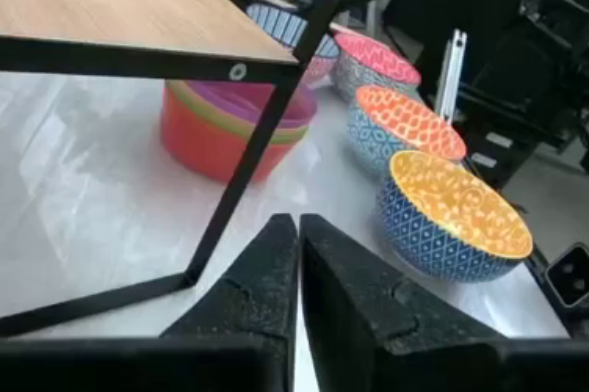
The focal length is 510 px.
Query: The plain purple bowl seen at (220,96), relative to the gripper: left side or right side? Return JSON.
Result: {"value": "left"}
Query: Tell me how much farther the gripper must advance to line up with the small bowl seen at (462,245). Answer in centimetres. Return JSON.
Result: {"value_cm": 20.2}
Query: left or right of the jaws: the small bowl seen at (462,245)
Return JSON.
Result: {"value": "right"}
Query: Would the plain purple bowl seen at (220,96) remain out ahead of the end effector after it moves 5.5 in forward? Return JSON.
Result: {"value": true}
